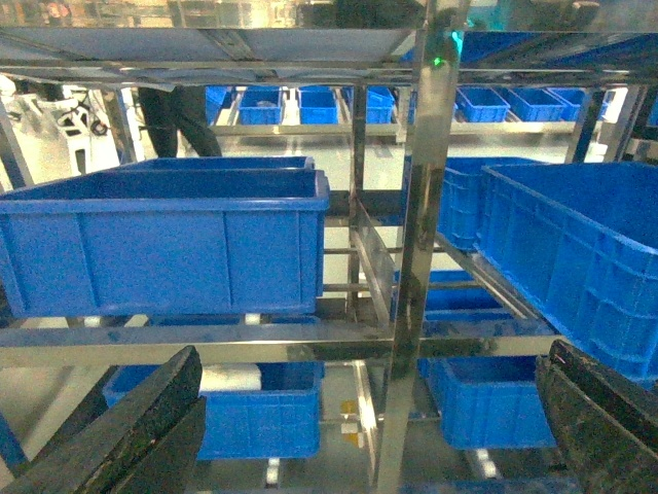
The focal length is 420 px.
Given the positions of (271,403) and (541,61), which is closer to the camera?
(541,61)

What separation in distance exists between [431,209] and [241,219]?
246mm

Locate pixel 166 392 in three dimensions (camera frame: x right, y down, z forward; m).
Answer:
(-0.033, 0.026, 0.080)

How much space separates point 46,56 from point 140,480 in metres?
0.679

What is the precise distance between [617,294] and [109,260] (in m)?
0.636

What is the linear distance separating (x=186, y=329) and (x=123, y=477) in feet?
1.816

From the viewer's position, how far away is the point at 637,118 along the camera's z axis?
1.108m

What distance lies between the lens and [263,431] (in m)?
0.832

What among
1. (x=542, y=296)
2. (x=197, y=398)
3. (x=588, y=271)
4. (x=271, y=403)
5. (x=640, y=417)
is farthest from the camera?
(x=271, y=403)

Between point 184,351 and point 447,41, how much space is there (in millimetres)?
393

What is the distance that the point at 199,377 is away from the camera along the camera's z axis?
0.102m

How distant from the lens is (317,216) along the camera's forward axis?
56.0 centimetres

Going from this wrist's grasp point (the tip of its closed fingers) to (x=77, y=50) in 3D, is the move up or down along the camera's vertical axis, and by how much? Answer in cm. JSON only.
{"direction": "up", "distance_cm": 28.8}

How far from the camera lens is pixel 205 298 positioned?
0.592 meters

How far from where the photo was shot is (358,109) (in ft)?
3.580

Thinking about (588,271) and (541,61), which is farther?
(541,61)

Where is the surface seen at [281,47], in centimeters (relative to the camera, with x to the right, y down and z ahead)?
(-7.2, -26.2, 51.6)

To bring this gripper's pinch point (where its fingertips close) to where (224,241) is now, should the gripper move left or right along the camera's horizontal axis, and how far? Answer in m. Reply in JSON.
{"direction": "left", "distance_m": 0.161}

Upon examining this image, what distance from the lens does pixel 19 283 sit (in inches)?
22.60

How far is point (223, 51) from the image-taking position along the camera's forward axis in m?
0.536

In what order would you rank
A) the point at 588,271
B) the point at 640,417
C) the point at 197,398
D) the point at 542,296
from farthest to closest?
1. the point at 542,296
2. the point at 588,271
3. the point at 197,398
4. the point at 640,417

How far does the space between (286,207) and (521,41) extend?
1.162 ft

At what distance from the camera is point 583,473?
0.289 feet

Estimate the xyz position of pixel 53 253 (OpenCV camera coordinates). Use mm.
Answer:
(-385, -5, 559)

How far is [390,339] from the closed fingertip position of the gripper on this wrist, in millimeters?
488

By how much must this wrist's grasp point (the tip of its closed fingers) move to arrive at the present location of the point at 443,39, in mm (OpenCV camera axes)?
(89, -226, 285)

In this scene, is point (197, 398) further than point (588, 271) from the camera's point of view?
No
